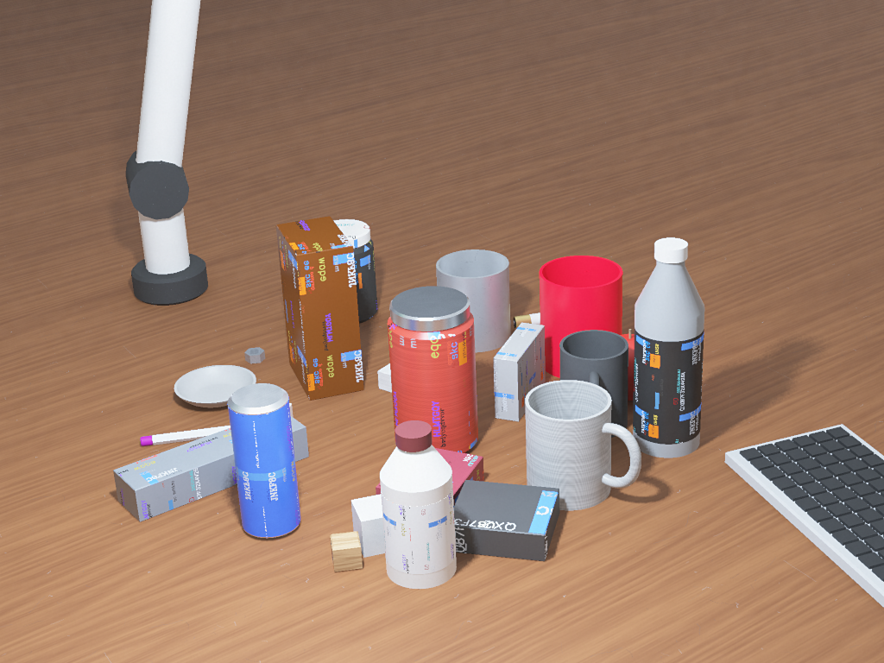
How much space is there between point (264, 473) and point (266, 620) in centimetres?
13.6

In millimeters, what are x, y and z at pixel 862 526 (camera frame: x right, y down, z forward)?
(362, 167, 1275)

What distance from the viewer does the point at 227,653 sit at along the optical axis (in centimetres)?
118.3

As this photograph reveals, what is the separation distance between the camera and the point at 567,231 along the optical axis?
6.405 feet

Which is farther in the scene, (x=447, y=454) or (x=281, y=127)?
(x=281, y=127)

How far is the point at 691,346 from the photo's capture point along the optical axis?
1.377 meters

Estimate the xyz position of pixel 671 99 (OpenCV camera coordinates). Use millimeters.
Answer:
(379, -383, 2453)

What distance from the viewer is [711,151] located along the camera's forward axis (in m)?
2.213

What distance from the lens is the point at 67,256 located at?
6.395ft

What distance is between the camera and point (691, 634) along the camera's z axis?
3.868 ft

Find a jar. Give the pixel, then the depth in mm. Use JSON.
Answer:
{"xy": [434, 364], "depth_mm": 1385}

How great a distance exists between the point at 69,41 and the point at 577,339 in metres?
1.840

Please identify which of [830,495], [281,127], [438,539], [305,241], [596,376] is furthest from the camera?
[281,127]

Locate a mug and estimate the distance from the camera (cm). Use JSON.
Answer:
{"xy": [575, 443], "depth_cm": 131.8}

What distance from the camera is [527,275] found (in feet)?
6.000

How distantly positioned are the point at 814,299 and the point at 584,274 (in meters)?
0.305

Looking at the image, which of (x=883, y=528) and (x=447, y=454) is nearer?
(x=883, y=528)

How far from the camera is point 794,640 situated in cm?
116.6

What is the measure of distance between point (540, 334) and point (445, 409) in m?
0.174
